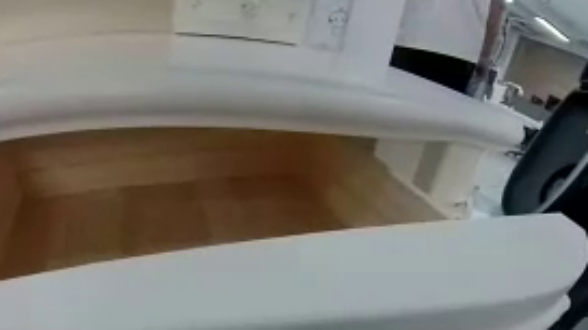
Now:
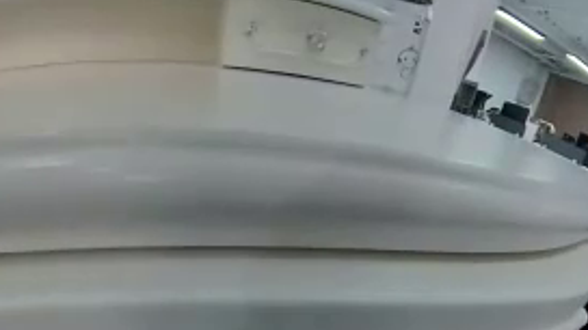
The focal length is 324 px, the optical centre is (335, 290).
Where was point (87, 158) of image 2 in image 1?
[92, 81]
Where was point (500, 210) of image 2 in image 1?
[327, 101]
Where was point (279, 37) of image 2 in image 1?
[221, 8]
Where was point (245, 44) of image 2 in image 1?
[192, 14]
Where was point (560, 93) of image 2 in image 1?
[530, 56]
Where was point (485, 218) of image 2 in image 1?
[316, 106]
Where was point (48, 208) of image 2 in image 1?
[71, 107]
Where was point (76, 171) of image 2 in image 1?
[86, 88]
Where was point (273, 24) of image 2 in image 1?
out of view
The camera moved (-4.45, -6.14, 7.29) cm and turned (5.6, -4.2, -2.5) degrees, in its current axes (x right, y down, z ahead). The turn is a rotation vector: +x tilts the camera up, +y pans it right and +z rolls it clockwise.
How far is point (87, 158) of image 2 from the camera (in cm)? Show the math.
Match in image 1: (92, 81)
Lens distortion: too large to triangulate
Depth by eye ≈ 6.3 cm
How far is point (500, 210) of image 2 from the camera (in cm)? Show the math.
Match in image 1: (327, 101)
Lens distortion: too large to triangulate
Depth by eye ≈ 10.3 cm
